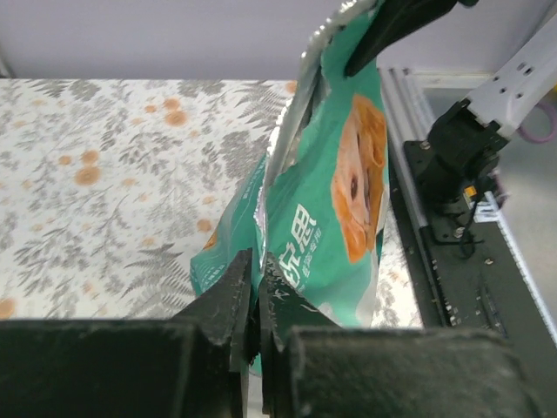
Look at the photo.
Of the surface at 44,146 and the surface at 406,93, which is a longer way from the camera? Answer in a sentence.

When the surface at 44,146 and the surface at 406,93 are compared by camera distance, the farther is the surface at 406,93.

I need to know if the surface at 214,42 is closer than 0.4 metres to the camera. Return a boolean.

false

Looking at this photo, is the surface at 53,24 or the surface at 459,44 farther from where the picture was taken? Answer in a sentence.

In this photo, of the surface at 53,24 and the surface at 459,44, the more distant one is the surface at 459,44.

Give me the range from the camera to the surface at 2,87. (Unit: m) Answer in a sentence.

The camera is separated from the surface at 2,87 by 0.679 metres.

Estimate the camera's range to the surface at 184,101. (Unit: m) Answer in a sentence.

Along the camera's viewing axis, the surface at 184,101 is 0.687 metres out.

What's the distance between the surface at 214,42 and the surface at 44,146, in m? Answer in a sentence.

The straight-line distance between the surface at 214,42 and the surface at 44,146 is 0.356 metres.

